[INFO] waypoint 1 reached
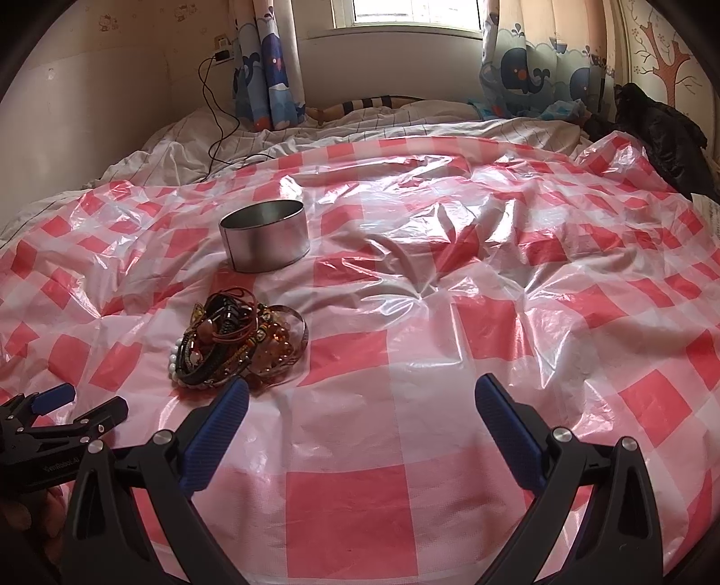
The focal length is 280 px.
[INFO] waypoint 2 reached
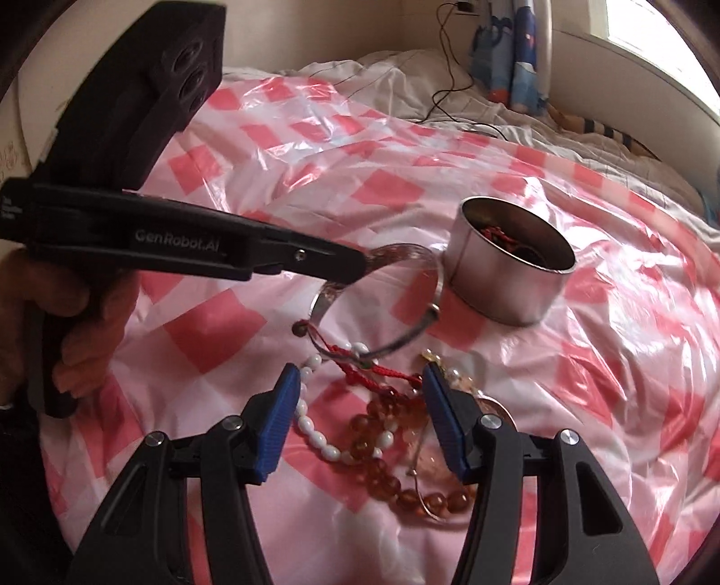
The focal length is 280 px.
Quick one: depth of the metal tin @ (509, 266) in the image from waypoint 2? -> About 0.148 metres from the camera.
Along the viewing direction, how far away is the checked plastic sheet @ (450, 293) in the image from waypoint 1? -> It's about 0.204 metres away.
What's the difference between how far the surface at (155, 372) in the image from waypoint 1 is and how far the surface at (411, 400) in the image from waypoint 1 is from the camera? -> I'd say 0.053 metres.
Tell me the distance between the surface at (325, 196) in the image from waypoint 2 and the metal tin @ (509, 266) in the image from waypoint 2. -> Around 0.190 metres, point to point.
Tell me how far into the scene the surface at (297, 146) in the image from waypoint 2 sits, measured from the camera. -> Roughly 0.345 metres from the viewpoint.
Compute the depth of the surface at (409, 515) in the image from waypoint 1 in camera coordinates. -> 0.092 metres.
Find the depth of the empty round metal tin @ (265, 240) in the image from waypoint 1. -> Estimated at 0.255 metres.
